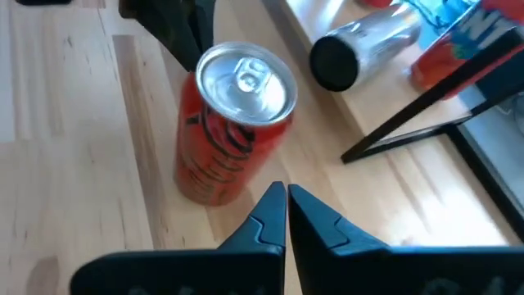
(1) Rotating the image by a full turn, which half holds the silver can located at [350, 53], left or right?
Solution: right
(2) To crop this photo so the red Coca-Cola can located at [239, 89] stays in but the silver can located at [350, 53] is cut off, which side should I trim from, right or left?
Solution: right
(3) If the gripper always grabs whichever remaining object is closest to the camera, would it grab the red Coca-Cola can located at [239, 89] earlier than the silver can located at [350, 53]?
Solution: yes
